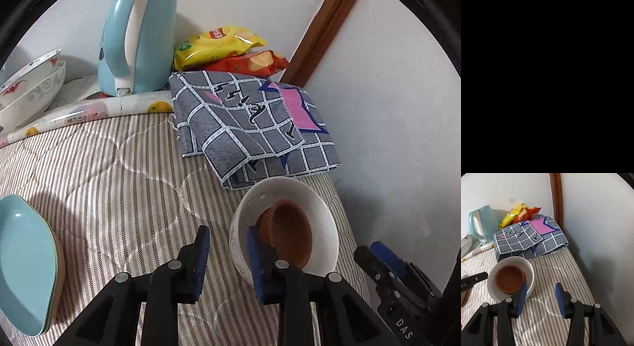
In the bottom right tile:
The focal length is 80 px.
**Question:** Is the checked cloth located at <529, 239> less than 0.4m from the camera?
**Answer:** yes

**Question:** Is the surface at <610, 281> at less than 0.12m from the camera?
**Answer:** no

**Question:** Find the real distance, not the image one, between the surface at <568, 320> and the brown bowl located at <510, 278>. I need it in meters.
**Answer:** approx. 0.174m

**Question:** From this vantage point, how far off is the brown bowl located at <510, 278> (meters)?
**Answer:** approx. 0.183m

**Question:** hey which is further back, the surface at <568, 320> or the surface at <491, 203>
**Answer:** the surface at <491, 203>

